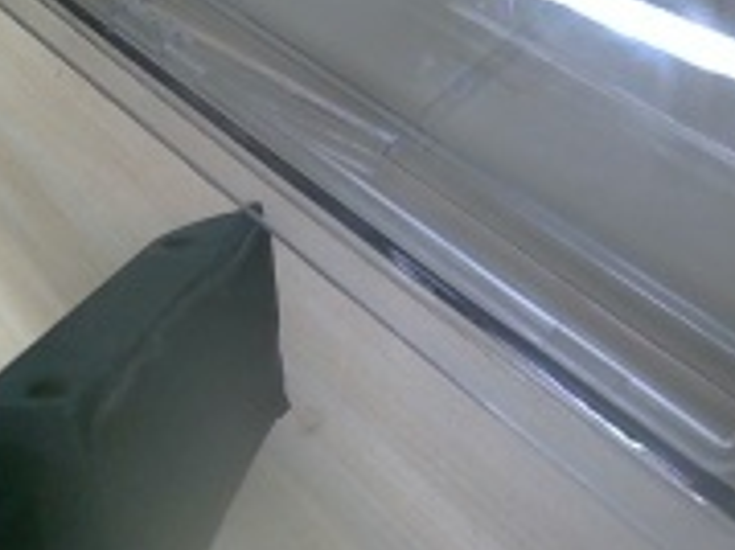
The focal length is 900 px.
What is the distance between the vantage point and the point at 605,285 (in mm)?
199

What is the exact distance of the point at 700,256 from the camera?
0.193 m

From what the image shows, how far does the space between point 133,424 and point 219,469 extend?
1.7 centimetres

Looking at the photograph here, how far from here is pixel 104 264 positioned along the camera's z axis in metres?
0.238

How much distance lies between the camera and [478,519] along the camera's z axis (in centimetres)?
17.5

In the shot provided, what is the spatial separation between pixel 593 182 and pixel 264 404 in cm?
13.6

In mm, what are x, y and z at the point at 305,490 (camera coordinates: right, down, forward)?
(-11, 43, 189)

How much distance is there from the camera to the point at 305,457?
193 mm

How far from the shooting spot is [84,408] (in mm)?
71

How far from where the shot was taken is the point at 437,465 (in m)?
0.183

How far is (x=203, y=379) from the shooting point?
0.085m

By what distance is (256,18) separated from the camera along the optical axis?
0.278 meters

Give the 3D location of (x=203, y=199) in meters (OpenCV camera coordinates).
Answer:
(-0.041, -0.020, 0.244)

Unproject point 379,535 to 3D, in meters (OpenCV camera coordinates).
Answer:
(0.004, 0.050, 0.179)
